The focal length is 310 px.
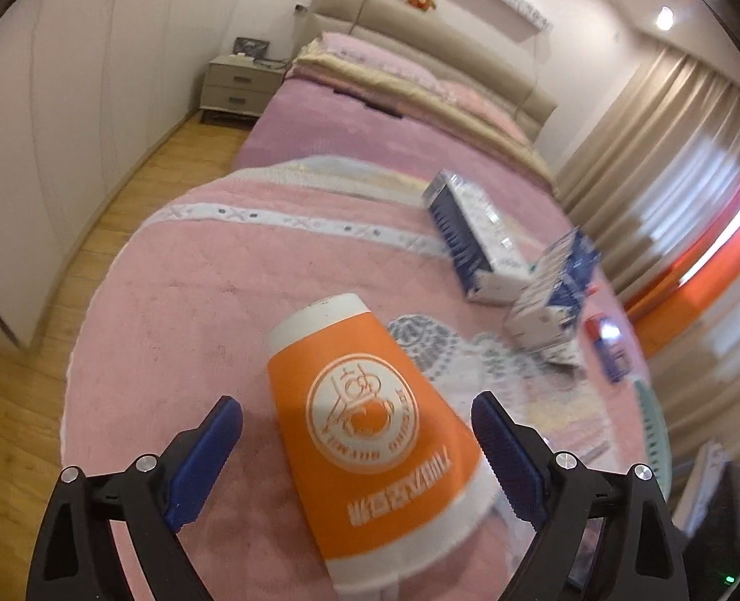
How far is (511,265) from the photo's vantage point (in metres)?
0.24

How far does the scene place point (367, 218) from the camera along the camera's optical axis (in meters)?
0.26

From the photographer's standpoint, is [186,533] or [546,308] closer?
[186,533]

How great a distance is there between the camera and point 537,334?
221 mm

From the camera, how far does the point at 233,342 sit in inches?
5.99

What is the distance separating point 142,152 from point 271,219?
4.981 ft

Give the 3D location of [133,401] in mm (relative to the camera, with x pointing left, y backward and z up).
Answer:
(115, -112, -48)

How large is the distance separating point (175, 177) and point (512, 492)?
161.5cm

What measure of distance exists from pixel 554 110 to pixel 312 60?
1924 mm

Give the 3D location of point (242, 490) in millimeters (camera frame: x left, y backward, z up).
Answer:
(58, -114, -87)

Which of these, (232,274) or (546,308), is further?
(546,308)

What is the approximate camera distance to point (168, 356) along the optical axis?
133 millimetres

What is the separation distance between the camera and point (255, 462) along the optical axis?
124mm

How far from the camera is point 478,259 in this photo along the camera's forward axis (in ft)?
0.79

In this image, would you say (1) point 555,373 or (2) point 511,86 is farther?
(2) point 511,86

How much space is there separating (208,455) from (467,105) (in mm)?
1825

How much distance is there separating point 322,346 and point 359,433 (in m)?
0.04

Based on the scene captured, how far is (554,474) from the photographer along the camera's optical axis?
6.2cm

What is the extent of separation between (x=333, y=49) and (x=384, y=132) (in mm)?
663

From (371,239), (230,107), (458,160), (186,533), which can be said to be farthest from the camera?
(230,107)

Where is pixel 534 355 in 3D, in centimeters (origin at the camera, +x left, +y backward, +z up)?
(-15.4, -25.6, -4.9)

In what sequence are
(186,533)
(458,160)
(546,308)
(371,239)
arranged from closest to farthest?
(186,533), (546,308), (371,239), (458,160)

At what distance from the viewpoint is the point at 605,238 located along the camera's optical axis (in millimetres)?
1776
